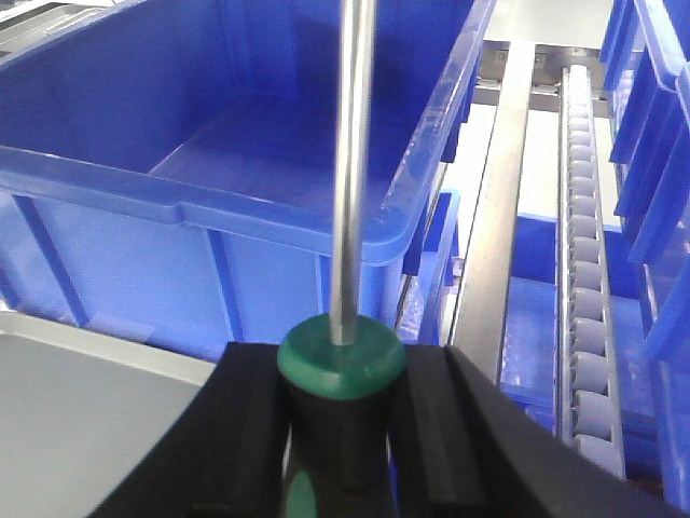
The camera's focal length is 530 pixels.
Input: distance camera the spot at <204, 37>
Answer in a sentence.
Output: From the viewpoint of this photo, the spot at <204, 37> is 25.8in away.
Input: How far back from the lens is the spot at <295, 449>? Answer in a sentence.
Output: In camera coordinates, the spot at <295, 449> has a depth of 4.3in.
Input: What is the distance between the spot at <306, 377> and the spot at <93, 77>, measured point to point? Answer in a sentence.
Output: The real-world distance between the spot at <306, 377> and the spot at <93, 77> is approximately 19.0in.
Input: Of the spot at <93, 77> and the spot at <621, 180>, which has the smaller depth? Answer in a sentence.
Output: Between the spot at <93, 77> and the spot at <621, 180>, the one more in the foreground is the spot at <93, 77>.
